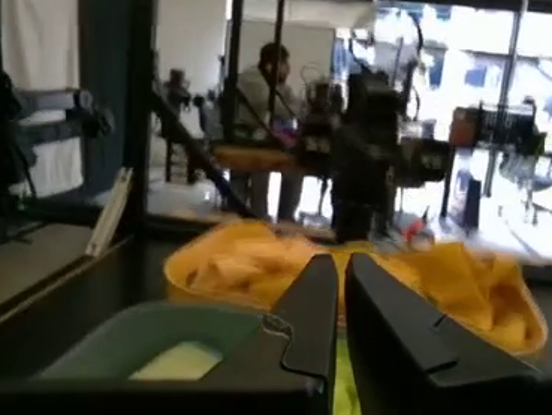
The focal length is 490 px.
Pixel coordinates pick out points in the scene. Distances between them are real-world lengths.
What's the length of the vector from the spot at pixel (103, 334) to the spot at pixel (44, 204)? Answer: 80.7 centimetres
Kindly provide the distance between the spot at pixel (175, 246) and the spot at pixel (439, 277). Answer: 54.7 centimetres
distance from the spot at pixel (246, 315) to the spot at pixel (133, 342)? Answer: 7.5 centimetres
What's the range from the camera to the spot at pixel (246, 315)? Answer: 32.8 centimetres
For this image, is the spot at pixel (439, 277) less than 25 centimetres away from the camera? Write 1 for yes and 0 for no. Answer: 0
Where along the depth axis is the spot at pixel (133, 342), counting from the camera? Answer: 32.5 centimetres
